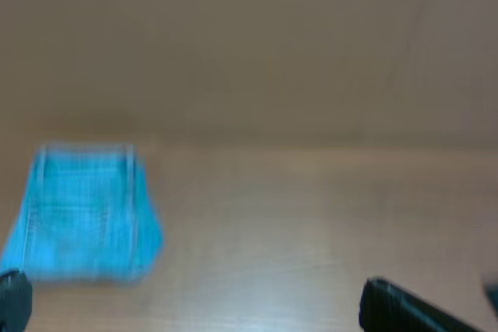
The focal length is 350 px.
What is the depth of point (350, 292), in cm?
58.6
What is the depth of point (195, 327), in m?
0.543
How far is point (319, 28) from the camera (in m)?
0.560
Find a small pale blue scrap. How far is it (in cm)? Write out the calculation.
Pixel: (86, 231)
Opposite edges: (18, 213), (154, 213)
Size in pixels = 154 - 18 = 136 px
Physical size ≈ 23.5 cm
Depth = focal length · physical size / size in pixels = 350 · 23.5 / 136 = 60.5 cm
